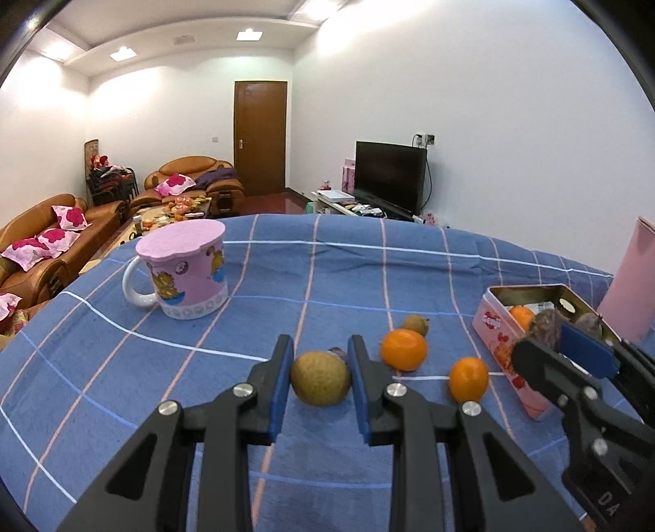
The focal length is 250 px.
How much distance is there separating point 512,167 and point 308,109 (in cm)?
299.3

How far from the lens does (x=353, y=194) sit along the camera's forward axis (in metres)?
2.067

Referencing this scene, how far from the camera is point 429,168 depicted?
145.2 cm

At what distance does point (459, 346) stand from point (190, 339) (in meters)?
0.263

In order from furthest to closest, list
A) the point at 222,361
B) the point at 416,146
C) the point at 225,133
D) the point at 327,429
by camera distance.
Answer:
the point at 225,133 → the point at 416,146 → the point at 222,361 → the point at 327,429

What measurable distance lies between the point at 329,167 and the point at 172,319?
113.10 inches

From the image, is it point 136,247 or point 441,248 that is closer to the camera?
point 136,247

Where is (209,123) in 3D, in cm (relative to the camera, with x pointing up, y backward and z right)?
(247.5, -311.7, -174.3)

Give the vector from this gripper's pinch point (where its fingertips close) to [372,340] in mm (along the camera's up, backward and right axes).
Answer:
(-22, -96, 49)

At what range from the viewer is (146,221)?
146.4 cm

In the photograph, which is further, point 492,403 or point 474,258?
point 474,258

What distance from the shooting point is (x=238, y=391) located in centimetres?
7.6

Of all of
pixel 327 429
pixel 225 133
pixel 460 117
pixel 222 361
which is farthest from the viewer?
pixel 225 133

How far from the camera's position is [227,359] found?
19.4 cm

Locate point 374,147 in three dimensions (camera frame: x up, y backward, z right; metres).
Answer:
(1.006, -1.684, 0.413)

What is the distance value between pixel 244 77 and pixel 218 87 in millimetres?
462

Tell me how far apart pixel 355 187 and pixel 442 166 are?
844 mm

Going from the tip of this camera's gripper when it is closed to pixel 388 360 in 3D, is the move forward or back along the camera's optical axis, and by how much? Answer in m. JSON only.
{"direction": "forward", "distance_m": 0.061}

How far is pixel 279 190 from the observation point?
420.5cm

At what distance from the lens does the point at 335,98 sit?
2.274 metres

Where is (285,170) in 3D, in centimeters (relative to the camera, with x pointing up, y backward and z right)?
(191.7, -405.1, -59.7)

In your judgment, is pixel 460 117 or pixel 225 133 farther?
pixel 225 133

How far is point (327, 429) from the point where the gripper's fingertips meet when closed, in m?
0.069

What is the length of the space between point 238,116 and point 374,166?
9.505 feet

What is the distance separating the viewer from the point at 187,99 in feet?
9.011

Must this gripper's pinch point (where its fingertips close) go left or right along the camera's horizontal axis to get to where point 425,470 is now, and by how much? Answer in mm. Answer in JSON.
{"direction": "right", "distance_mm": 26}

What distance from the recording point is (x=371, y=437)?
65mm
